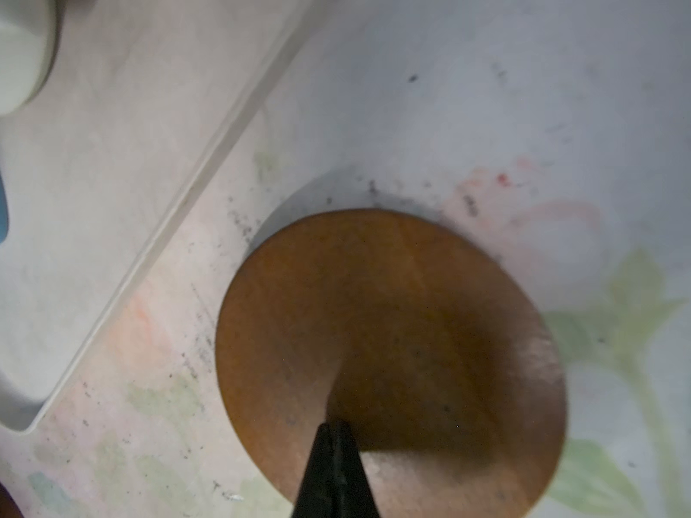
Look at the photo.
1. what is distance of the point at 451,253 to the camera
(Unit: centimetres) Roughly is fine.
8 centimetres
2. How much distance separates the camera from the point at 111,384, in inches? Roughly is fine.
6 inches
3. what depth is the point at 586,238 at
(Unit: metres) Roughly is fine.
0.08 metres
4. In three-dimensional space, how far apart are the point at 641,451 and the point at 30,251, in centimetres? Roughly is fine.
25 centimetres
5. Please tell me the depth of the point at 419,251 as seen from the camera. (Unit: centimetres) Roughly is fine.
8 centimetres
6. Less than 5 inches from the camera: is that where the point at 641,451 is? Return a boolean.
true
